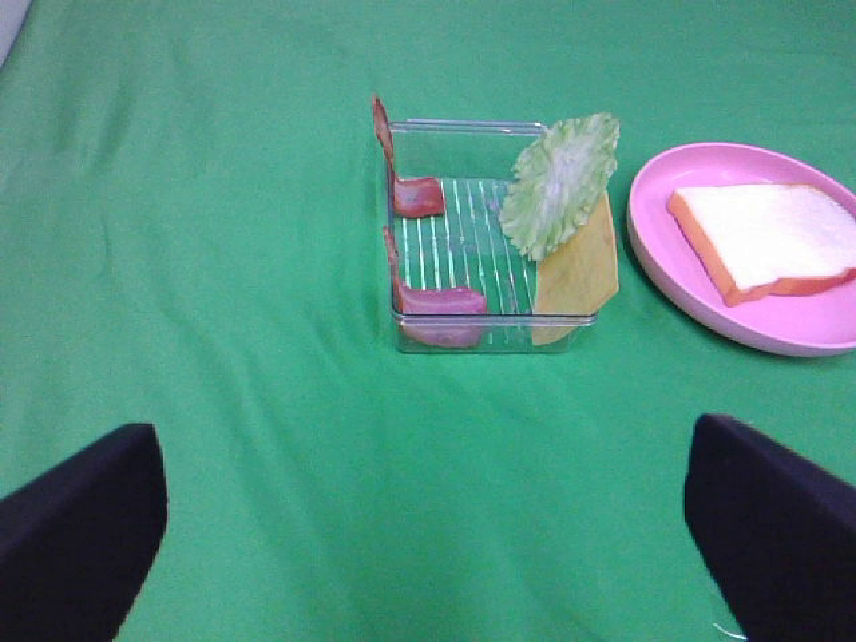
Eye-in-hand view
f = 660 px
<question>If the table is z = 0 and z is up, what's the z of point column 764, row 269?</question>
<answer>Approx. 27 millimetres</answer>
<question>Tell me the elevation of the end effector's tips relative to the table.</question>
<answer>Approx. 260 millimetres</answer>
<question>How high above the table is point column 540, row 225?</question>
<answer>Approx. 24 millimetres</answer>
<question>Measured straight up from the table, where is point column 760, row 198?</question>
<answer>Approx. 25 millimetres</answer>
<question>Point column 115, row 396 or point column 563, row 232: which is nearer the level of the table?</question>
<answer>Point column 115, row 396</answer>
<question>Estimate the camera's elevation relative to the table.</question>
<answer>Approx. 374 millimetres</answer>
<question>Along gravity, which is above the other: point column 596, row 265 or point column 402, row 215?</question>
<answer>Point column 596, row 265</answer>
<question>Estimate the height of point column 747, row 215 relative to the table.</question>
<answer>Approx. 26 millimetres</answer>
